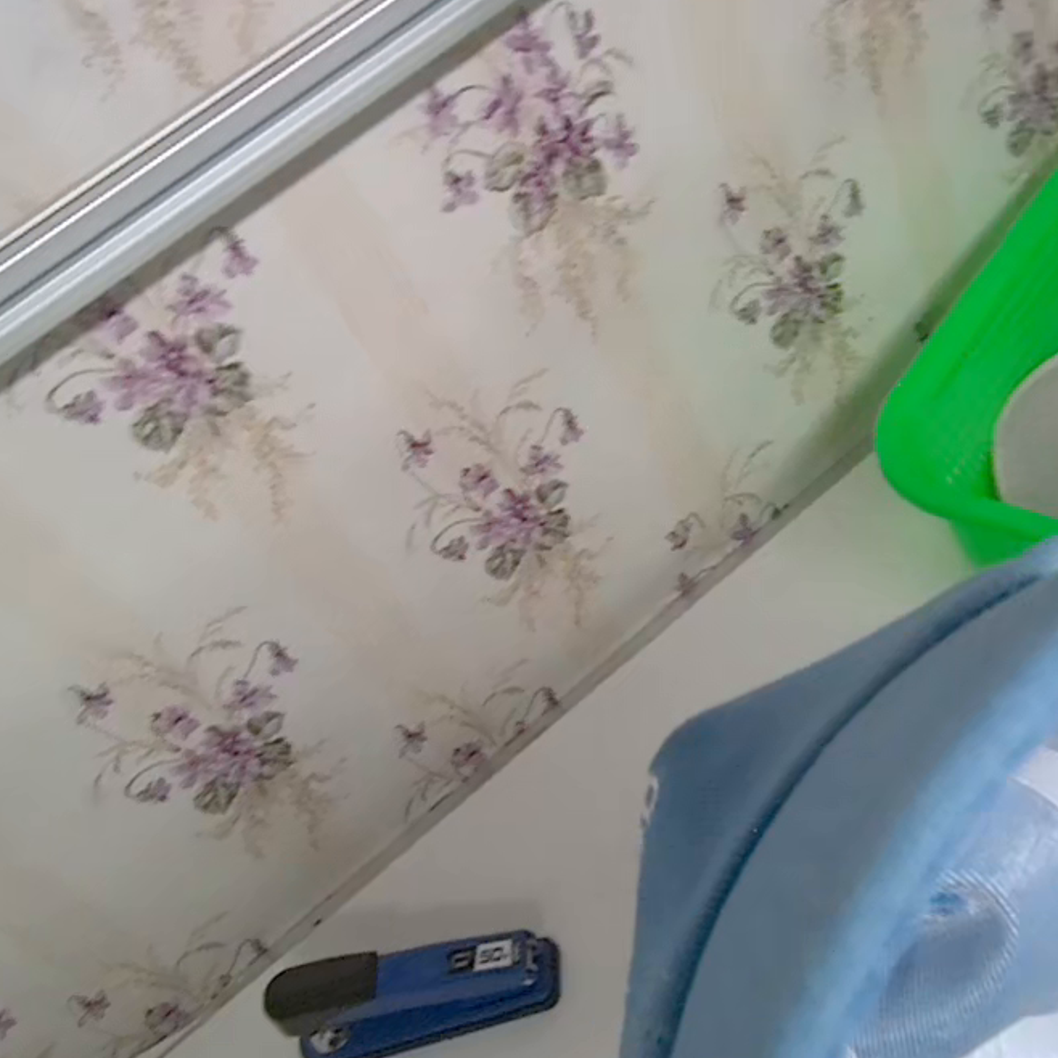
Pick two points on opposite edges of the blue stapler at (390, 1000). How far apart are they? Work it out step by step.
True size ≈ 15.1 cm
Endpoints: (279, 1028), (560, 958)
Apparent size = √((560 − 279)² + (1028 − 958)²) = 290 px
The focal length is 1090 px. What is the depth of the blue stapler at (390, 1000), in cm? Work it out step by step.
Depth = focal length × true size ÷ apparent size = 1090 × 15.1 ÷ 290 = 56.8 cm
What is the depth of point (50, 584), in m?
0.54
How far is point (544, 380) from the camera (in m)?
0.63
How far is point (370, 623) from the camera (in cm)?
64.2
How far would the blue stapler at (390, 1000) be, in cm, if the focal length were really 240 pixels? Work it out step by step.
Depth = focal length × true size ÷ apparent size = 240 × 15.1 ÷ 290 = 12.5 cm
